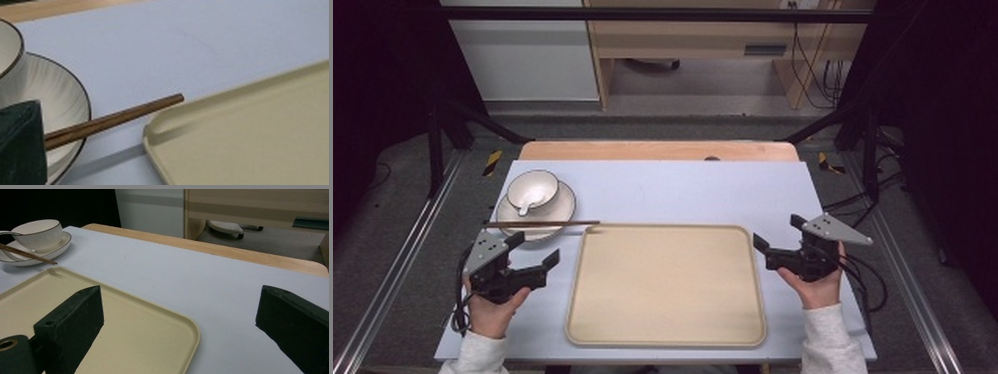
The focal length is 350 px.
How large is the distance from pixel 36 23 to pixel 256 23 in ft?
0.86

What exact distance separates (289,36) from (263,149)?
196 mm

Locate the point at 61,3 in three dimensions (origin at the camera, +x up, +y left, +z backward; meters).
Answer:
(0.119, 0.139, -0.469)

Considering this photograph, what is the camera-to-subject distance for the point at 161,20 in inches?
16.91

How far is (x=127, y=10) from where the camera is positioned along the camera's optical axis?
0.44 m

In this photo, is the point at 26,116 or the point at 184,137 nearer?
the point at 26,116

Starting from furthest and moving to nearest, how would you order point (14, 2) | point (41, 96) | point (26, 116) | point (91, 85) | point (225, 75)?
point (14, 2), point (225, 75), point (91, 85), point (41, 96), point (26, 116)

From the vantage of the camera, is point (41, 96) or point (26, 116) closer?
point (26, 116)

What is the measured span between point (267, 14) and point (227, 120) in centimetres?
22.5

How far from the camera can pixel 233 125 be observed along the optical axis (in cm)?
29.2

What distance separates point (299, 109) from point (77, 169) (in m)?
0.20

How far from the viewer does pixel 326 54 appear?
1.296 feet

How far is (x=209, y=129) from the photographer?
0.941ft

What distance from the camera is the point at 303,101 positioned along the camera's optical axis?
1.060 ft

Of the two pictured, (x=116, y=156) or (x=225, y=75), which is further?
(x=225, y=75)

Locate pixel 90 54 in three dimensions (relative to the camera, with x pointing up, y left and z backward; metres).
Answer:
(0.039, 0.077, -0.363)

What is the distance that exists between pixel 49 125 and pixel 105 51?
0.401ft

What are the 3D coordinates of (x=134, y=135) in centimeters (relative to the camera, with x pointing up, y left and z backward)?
(-3.4, 2.4, -27.9)

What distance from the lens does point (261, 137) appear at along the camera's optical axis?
0.28 m

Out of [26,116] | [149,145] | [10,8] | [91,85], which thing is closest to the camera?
[26,116]

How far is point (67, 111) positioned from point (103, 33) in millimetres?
148

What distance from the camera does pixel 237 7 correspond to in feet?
1.55

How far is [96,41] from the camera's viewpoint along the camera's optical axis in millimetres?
383
